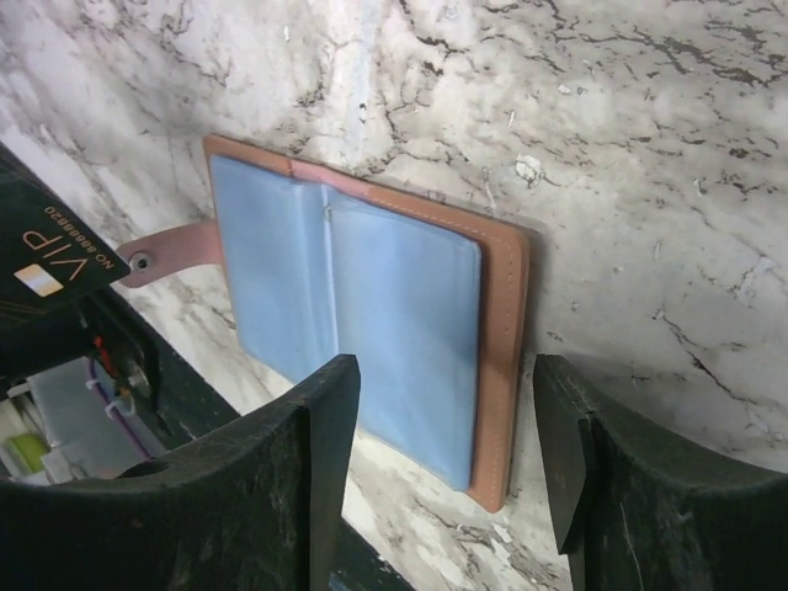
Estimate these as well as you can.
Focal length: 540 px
hand lateral shift for the black VIP card at (27, 257): Left 5 in
the black VIP card at (27, 257) range from camera: 7 in
